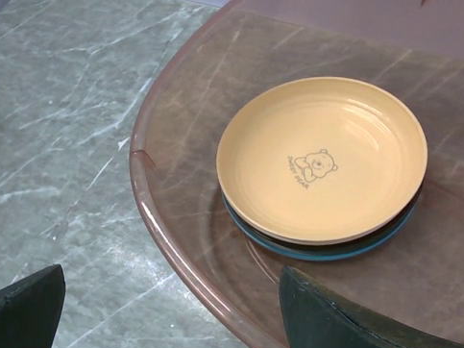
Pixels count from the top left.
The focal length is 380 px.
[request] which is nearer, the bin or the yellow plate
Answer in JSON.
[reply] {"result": "yellow plate"}
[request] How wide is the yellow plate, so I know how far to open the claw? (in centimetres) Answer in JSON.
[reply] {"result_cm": 19.9}
